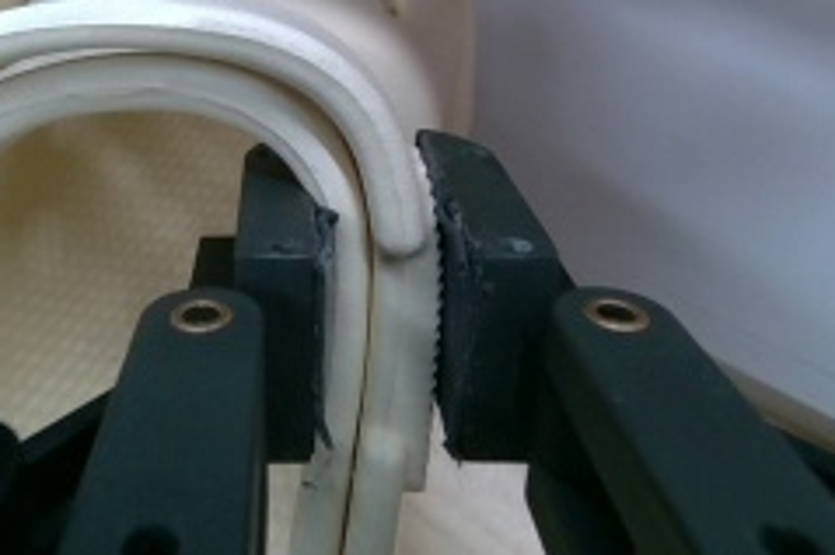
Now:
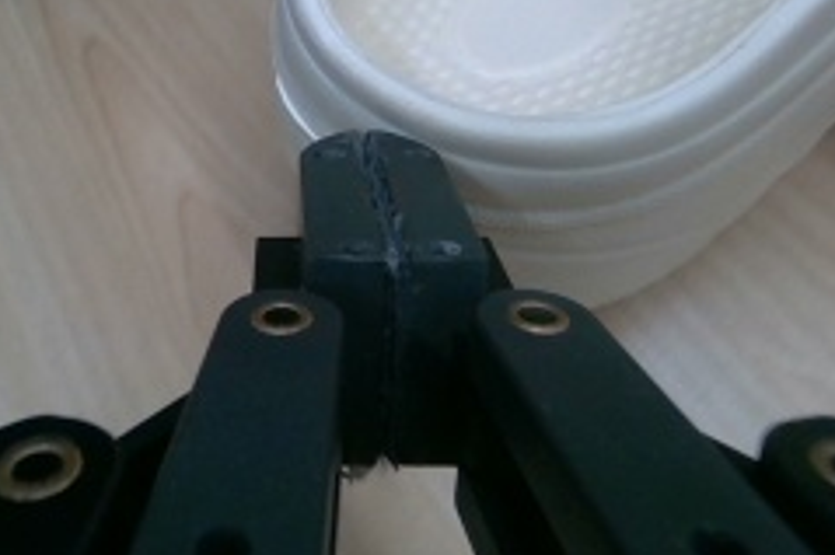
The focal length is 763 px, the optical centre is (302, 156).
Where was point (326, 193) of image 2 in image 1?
on the gripper
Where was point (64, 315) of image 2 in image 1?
out of view
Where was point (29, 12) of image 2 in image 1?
out of view
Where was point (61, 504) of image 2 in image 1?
on the gripper
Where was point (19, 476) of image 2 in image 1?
on the gripper
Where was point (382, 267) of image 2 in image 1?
on the gripper
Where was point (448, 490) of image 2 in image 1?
out of view
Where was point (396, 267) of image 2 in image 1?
on the gripper
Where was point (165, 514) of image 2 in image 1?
on the gripper
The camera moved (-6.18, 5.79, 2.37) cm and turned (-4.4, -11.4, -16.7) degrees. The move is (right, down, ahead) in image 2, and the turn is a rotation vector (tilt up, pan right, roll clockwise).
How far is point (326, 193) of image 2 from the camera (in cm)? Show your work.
In image 1: it moves with the camera, so can't triangulate
Estimated depth: about 9.3 cm
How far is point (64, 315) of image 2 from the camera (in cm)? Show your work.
In image 1: out of view, so can't triangulate
Estimated depth: about 17.0 cm
